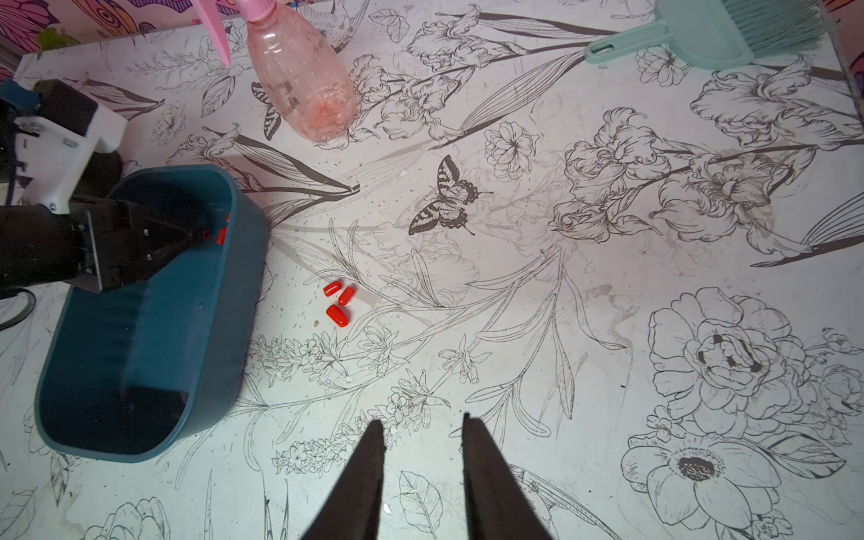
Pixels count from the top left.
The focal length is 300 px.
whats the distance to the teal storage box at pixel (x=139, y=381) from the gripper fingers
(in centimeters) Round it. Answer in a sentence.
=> The distance separating the teal storage box at pixel (x=139, y=381) from the fingertips is 38 cm.
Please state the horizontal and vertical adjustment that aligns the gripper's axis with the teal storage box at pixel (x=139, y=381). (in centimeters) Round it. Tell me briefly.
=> You'd move 30 cm left and 16 cm down.
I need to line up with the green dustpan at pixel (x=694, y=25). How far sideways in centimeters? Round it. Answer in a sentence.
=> Laterally, the green dustpan at pixel (x=694, y=25) lies away from the gripper tips by 27 cm right.
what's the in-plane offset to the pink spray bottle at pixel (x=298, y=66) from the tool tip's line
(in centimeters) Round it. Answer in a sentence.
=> The planar move that aligns the end effector with the pink spray bottle at pixel (x=298, y=66) is 12 cm left and 12 cm up.
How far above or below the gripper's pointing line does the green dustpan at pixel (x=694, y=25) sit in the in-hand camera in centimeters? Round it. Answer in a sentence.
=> To bring the jaws onto the green dustpan at pixel (x=694, y=25) vertically in the wrist view, the gripper should travel 15 cm up.
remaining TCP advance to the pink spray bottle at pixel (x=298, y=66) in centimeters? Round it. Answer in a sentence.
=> Counting only the direction the gripper points, the pink spray bottle at pixel (x=298, y=66) is ahead of the jaw tips by 27 cm.
